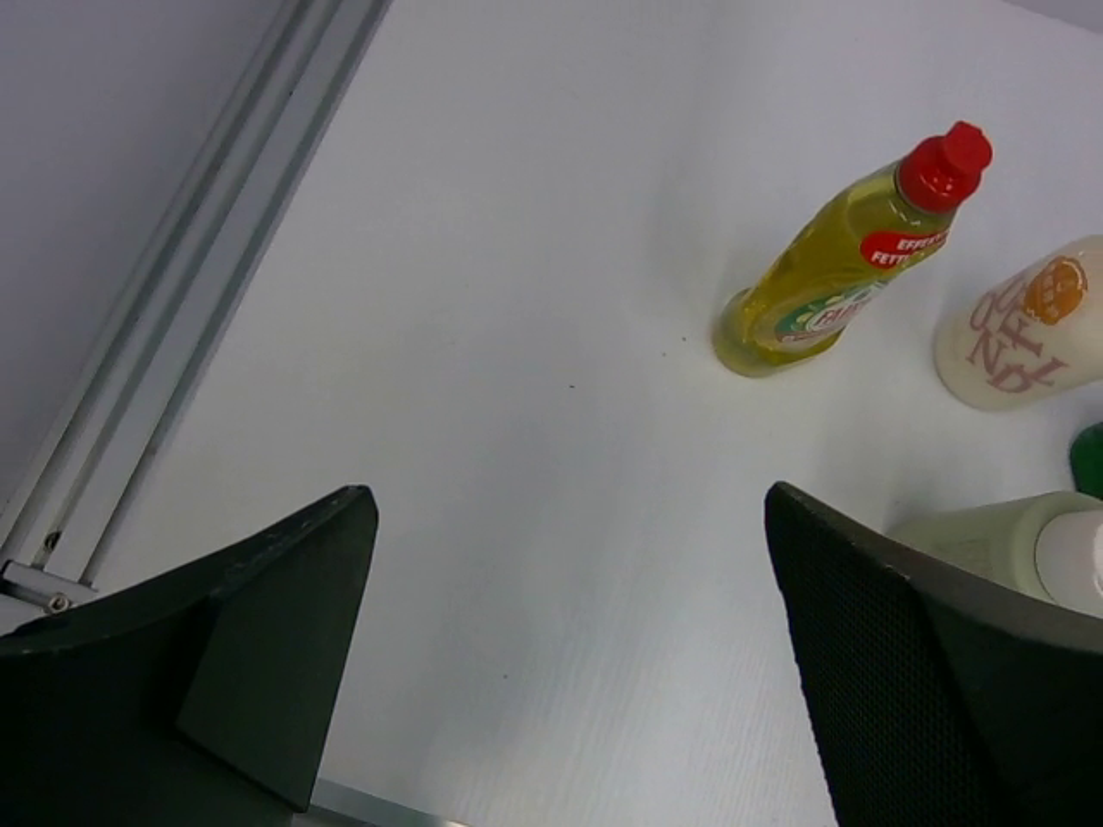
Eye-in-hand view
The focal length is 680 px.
Please check if the yellow bottle @ column 890, row 219's width goes beyond 30 mm. Yes or no? Yes.
how far is it the yellow bottle @ column 890, row 219 to the red cap @ column 940, row 171
Measure in mm. Leave out the unit. 27
what is distance of the red cap @ column 940, row 171 to the camera
Measure in mm. Leave out the unit. 265
what is distance of the yellow bottle @ column 890, row 219 to the camera
Measure in mm. Leave out the unit. 286
